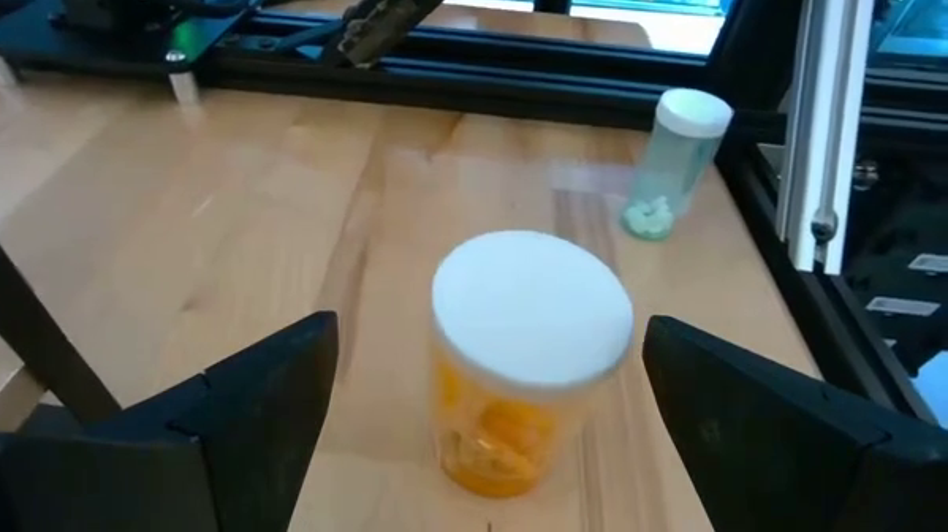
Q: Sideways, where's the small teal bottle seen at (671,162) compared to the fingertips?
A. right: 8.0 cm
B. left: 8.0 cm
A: A
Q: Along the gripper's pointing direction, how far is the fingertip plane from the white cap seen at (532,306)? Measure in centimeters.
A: 0.7 cm
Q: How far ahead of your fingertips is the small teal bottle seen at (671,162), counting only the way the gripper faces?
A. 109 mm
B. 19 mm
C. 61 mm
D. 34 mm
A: A
